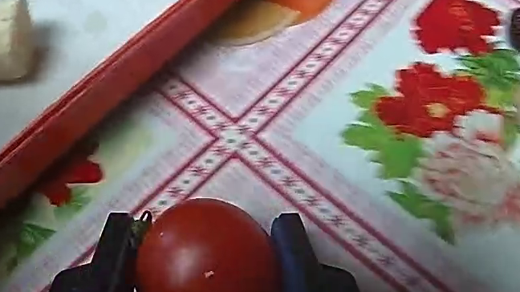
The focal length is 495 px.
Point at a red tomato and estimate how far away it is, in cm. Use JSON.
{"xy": [203, 275], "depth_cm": 9.7}
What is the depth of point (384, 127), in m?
0.146
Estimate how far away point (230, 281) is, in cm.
9.7
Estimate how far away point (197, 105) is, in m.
0.161
